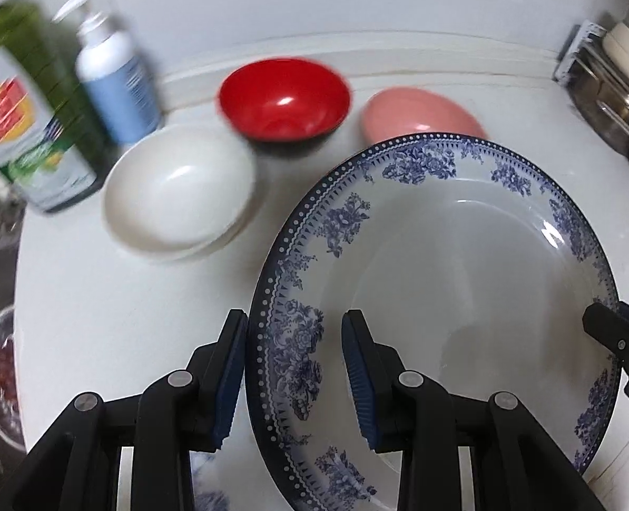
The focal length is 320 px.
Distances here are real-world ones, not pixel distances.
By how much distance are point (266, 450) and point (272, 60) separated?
1.028ft

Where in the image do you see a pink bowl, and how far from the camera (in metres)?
(415, 119), 0.301 metres

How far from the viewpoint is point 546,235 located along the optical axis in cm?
13.6

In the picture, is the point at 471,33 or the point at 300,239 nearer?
the point at 300,239

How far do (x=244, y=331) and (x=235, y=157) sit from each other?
18.4 cm

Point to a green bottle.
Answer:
(15, 110)

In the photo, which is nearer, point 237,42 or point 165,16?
point 165,16

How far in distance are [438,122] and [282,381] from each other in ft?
0.983

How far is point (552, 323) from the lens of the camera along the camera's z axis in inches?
4.93

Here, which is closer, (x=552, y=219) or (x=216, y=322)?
(x=552, y=219)

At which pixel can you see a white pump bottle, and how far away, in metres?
[115, 74], 0.205 metres

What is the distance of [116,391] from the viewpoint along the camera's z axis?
0.204 metres

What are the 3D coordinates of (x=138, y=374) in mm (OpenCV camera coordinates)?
(-134, 95, 212)

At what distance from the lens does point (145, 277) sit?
24.4 centimetres

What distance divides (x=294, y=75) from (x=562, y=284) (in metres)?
0.288

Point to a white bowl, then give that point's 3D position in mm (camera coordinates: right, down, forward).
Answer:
(178, 195), at (-124, -54, 274)

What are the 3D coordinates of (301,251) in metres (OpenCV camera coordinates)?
(-0.005, -0.001, 0.115)

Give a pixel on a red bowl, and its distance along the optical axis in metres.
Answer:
(284, 102), 0.298 metres

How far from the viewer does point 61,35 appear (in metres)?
0.164

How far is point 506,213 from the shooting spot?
0.140 meters

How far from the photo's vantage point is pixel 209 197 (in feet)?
0.902

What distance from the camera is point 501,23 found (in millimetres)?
331
